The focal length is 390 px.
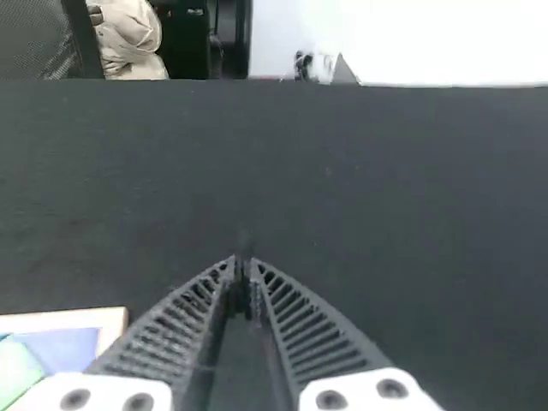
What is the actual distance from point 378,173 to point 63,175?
24.9 centimetres

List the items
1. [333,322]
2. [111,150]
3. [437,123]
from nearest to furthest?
[333,322] → [111,150] → [437,123]

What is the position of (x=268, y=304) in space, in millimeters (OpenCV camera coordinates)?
(0, 28, 104)

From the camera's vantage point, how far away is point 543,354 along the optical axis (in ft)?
0.745

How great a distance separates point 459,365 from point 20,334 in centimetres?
24.9

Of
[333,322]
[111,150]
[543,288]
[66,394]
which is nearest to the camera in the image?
[66,394]

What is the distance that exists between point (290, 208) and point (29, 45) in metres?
0.561

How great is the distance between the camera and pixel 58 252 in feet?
0.844

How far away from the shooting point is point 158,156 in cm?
31.9

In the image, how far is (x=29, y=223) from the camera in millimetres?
271

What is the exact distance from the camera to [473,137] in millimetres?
361

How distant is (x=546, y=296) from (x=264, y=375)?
0.189 m

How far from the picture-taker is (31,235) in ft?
0.869

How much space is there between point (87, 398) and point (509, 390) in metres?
0.227

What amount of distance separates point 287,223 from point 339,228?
38 mm

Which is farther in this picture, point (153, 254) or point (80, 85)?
point (80, 85)

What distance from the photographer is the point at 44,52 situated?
633mm

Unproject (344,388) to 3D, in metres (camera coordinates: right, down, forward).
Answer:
(0.014, 0.036, 0.074)

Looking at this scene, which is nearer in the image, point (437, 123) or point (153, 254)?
point (153, 254)

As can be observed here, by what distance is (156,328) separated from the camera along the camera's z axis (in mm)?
92

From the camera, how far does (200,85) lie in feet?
1.288

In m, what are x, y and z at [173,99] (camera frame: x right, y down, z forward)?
(-0.092, -0.096, 0.374)
